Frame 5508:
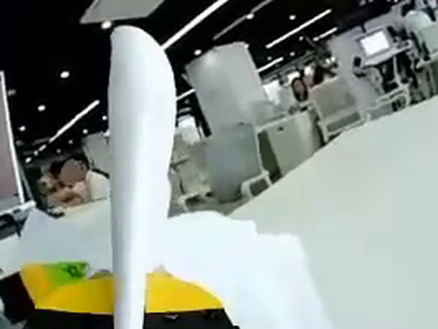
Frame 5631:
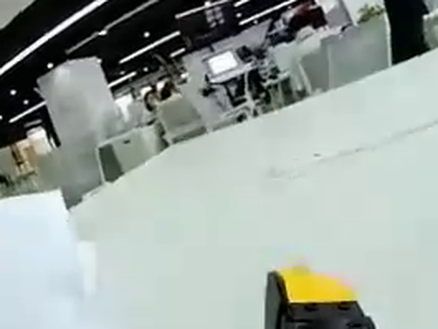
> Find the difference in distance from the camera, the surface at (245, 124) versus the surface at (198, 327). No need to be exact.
0.8m
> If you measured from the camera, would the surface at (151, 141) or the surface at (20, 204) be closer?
the surface at (20, 204)
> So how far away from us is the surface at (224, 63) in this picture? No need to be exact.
3.1m
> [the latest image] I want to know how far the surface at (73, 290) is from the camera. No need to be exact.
0.3m
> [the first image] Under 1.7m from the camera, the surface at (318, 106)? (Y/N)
N
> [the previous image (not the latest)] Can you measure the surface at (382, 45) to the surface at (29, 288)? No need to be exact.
3.1m
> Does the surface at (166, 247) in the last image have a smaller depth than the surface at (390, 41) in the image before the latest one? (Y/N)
Y
